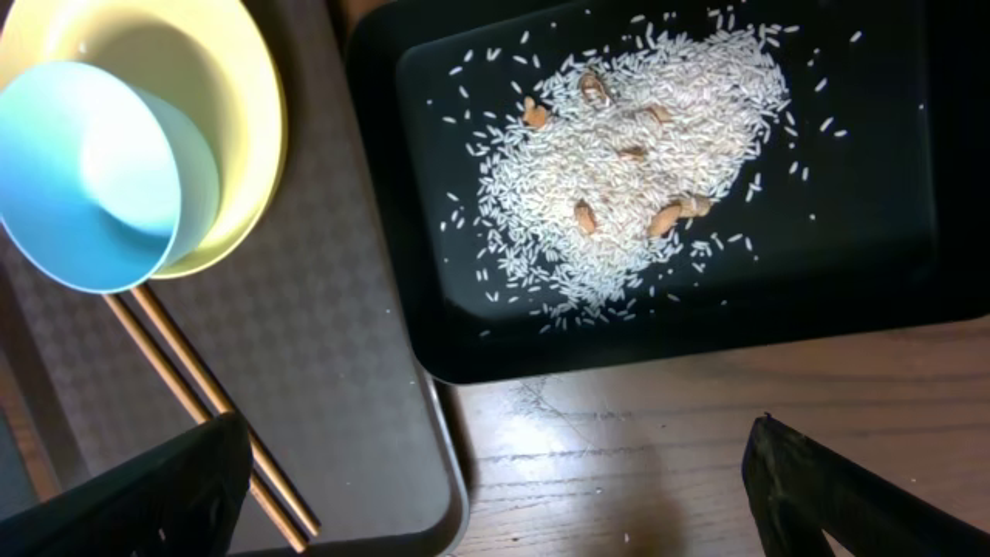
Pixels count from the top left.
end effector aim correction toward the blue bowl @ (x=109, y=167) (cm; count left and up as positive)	+23.7, +0.5
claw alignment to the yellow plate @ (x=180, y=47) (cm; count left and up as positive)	+18.1, +7.2
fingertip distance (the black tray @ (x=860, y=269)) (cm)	24.6
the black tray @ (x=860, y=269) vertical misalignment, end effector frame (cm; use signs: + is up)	-3.0
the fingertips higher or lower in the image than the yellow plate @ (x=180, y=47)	lower
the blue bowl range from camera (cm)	30.6
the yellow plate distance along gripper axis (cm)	24.3
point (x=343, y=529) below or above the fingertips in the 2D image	below
